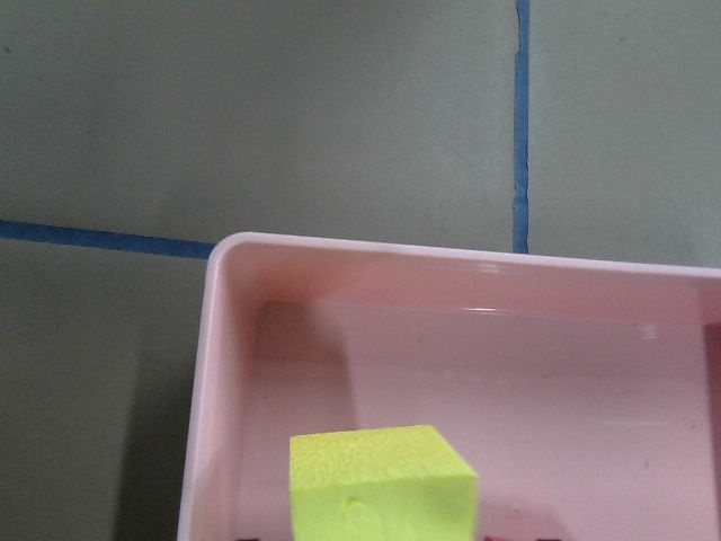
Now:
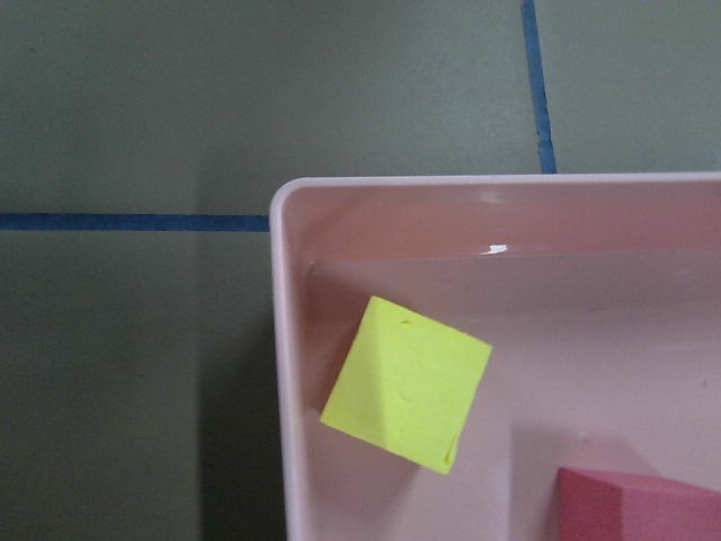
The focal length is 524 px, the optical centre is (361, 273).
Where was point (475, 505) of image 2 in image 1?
out of view
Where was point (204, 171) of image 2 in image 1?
[167, 192]
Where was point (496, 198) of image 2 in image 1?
[446, 268]
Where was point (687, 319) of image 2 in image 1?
[643, 397]
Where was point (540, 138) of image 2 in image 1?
[516, 193]
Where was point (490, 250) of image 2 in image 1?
[449, 306]
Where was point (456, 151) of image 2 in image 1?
[429, 198]
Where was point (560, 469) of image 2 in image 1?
[486, 537]
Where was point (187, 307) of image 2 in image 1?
[132, 331]
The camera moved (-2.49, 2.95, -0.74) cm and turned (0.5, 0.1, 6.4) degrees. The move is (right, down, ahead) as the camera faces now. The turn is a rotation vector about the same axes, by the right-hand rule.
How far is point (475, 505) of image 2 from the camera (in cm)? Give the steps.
Match in image 1: out of view, so can't triangulate
Depth: about 28.5 cm
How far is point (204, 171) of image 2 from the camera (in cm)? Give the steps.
Match in image 1: (167, 192)
Lens distortion: small
With the camera's turn undone = (167, 192) rotated by (-0.5, -0.1, -6.4) degrees = (159, 219)
Parallax in y = 219 - 171 = 48 px
Pixels from centre = 219 - 273 = -54 px
Depth = (focal length * move down - pixels from centre * move ahead) / parallax = (524 * 2.95 - (-54) * (-0.74)) / 48 = (1545.8 - 39.96) / 48 = 1505.84 / 48 = 31.4 cm
